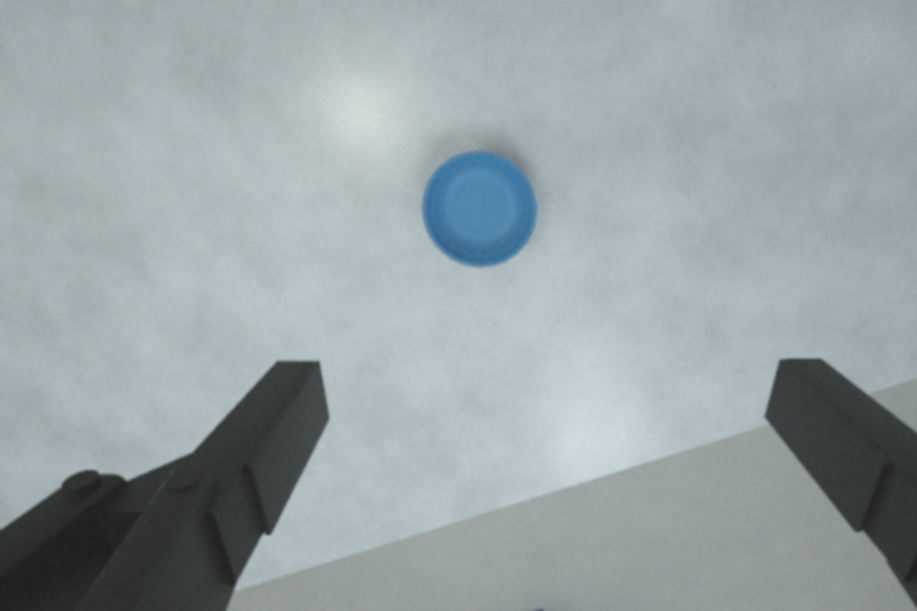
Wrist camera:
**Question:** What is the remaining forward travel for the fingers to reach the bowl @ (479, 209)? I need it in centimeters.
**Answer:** 29 cm

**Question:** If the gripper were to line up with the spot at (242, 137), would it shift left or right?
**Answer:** left

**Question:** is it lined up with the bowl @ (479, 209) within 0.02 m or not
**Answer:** no

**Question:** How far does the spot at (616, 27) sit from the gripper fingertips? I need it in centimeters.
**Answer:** 31 cm

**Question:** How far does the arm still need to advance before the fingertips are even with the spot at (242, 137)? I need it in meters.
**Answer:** 0.29 m

